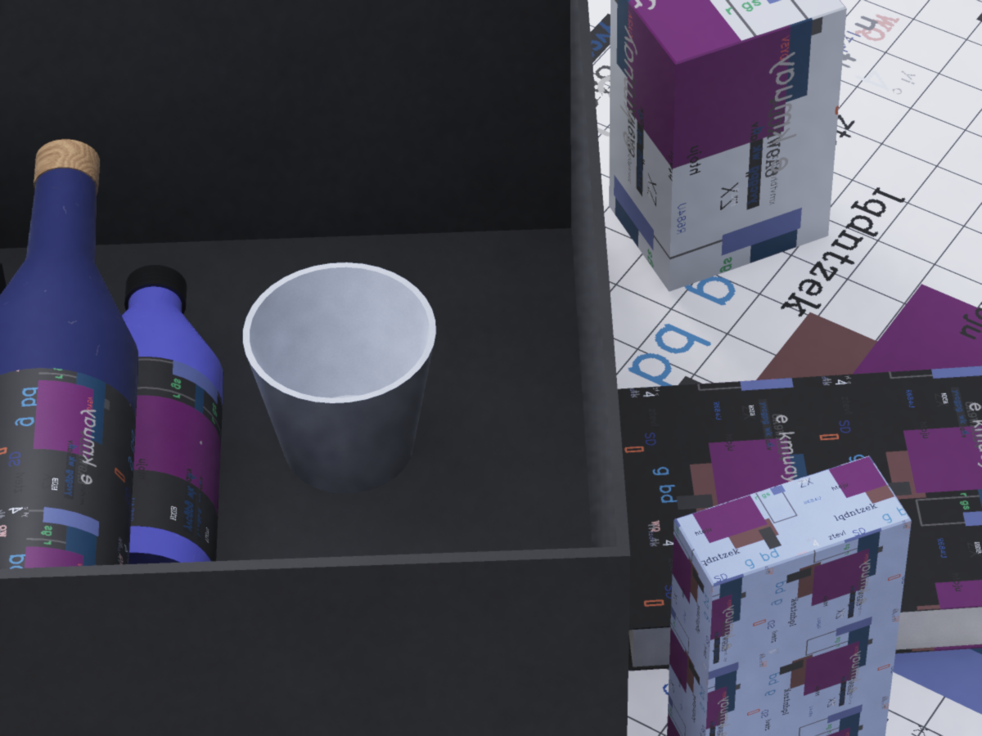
Depth reading at the bottle at column 65, row 383?
1) 2.05 metres 2) 3.15 metres 3) 1.34 metres
Answer: 3
Depth reading at the cup at column 339, row 356?
1) 2.15 metres 2) 0.73 metres 3) 1.04 metres 4) 1.50 metres
Answer: 4
Depth reading at the box at column 722, row 128?
1) 6.28 metres 2) 1.50 metres 3) 3.07 metres
Answer: 2
Depth reading at pixel column 698, row 165?
1) 1.51 metres 2) 2.63 metres
Answer: 1
Depth reading at pixel column 115, row 280?
1) 2.57 metres 2) 1.57 metres
Answer: 2
Depth reading at pixel column 704, row 662?
1) 0.59 metres 2) 1.25 metres
Answer: 2
